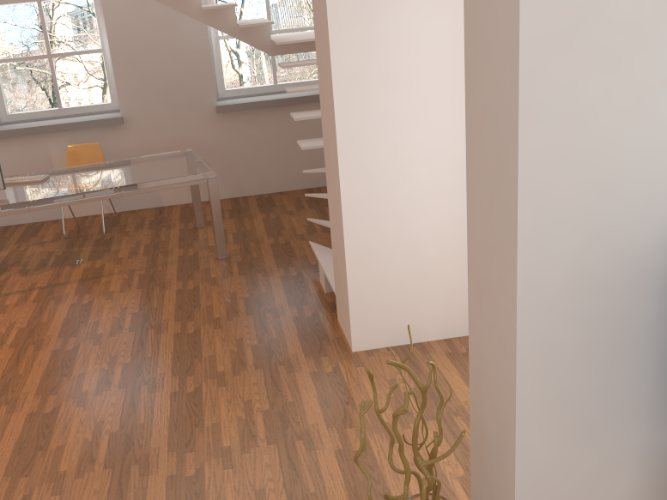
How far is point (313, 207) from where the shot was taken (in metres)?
7.59

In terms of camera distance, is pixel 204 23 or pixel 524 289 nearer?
pixel 524 289

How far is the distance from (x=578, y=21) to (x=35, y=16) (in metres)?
8.93

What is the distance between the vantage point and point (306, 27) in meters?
8.10

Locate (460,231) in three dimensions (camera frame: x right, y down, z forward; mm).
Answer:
(731, -103, 4447)

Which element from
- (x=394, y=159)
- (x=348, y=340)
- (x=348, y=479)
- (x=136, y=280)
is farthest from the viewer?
(x=136, y=280)

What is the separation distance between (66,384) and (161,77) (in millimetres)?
4121

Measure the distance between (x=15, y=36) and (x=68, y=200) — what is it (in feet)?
14.8

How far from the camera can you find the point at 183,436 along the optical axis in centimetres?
382

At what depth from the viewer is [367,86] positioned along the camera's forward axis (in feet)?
13.4

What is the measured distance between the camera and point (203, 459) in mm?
3622

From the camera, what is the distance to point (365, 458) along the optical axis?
355cm

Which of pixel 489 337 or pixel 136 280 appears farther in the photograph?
pixel 136 280

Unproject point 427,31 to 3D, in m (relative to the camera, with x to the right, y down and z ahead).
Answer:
(0.49, -1.15, 4.05)

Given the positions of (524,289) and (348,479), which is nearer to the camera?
(524,289)

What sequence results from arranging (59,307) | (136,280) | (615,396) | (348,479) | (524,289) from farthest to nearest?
1. (136,280)
2. (59,307)
3. (348,479)
4. (615,396)
5. (524,289)

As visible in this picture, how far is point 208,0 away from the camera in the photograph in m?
7.83

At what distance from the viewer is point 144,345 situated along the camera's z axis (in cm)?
487

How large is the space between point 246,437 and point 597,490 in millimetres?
2071

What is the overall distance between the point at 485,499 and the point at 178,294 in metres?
3.75

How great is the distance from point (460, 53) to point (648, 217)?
2.48 m

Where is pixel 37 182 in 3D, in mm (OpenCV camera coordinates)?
(-2480, -569, 6265)

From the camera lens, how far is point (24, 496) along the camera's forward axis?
343 cm
